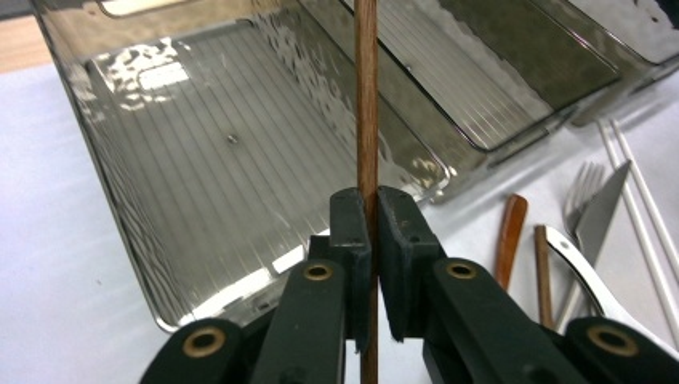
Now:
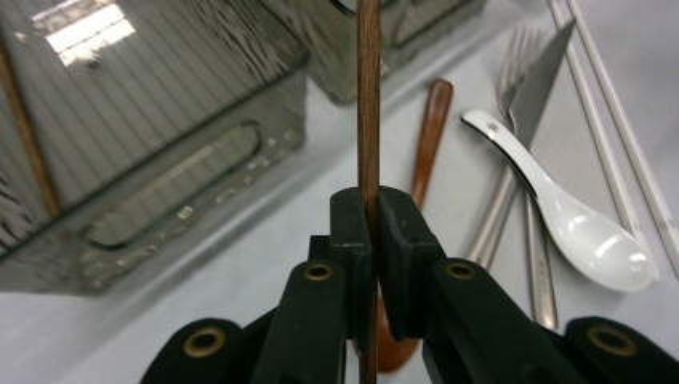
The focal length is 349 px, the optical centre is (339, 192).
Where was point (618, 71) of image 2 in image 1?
[667, 208]
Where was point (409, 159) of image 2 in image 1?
[488, 260]
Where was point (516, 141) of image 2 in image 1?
[583, 259]
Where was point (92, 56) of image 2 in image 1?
[232, 132]
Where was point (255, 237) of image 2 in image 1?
hidden
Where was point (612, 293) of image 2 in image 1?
out of view
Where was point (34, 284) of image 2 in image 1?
hidden
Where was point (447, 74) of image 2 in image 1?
[521, 190]
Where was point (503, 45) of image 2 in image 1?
[567, 172]
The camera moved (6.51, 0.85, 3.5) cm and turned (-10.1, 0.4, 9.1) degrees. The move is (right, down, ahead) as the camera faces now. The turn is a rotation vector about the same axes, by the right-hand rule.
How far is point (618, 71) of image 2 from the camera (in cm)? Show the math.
Same point in image 1: (667, 208)
Lens distortion: small
Corrected for the turn = (667, 208) rotated by (10.1, -0.4, -9.1) degrees = (663, 94)
Disparity in x = 663 − 618 = 45 px
Pixels from centre = 663 − 339 = 324 px
Depth = (focal length × move right − pixels from centre × move ahead) ÷ disparity = (349 × 6.51 − 324 × 3.5) ÷ 45 = (2271.99 − 1134) ÷ 45 = 1137.99 ÷ 45 = 25.3 cm
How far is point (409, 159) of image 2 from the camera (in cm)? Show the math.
Same point in image 1: (488, 260)
Lens distortion: small
Corrected for the turn = (488, 260) rotated by (10.1, -0.4, -9.1) degrees = (487, 174)
Disparity in x = 487 − 409 = 78 px
Pixels from centre = 487 − 339 = 148 px
Depth = (focal length × move right − pixels from centre × move ahead) ÷ disparity = (349 × 6.51 − 148 × 3.5) ÷ 78 = (2271.99 − 518) ÷ 78 = 1753.99 ÷ 78 = 22.5 cm
